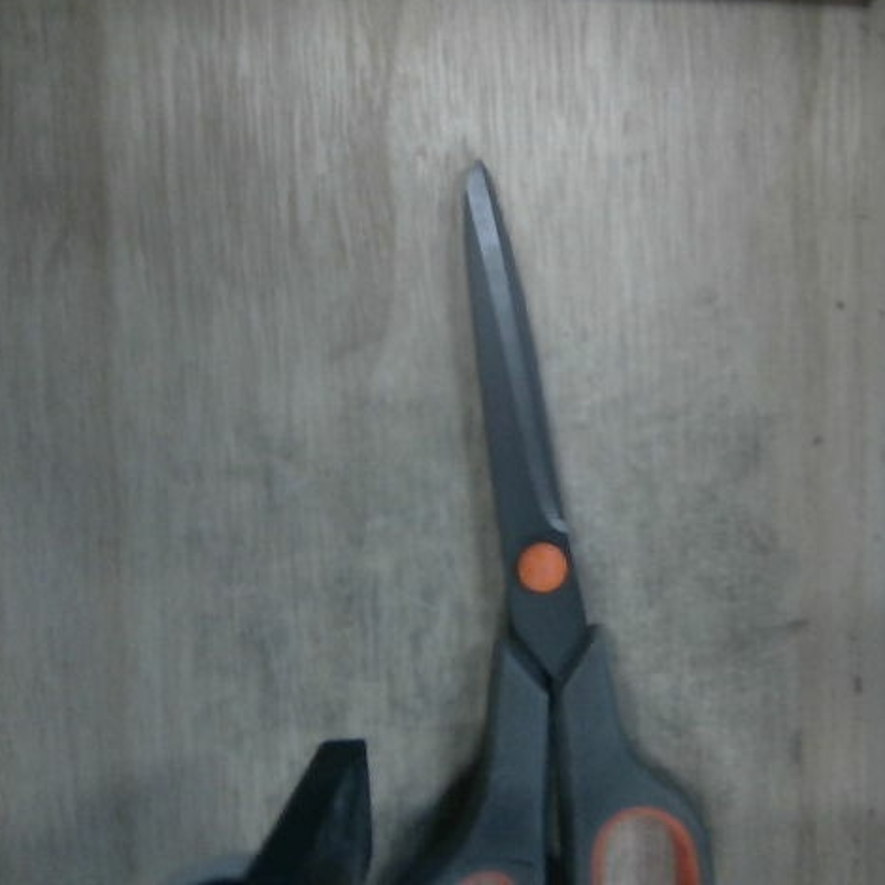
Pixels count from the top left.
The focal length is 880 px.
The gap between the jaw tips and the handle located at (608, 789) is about 3.1 centimeters.
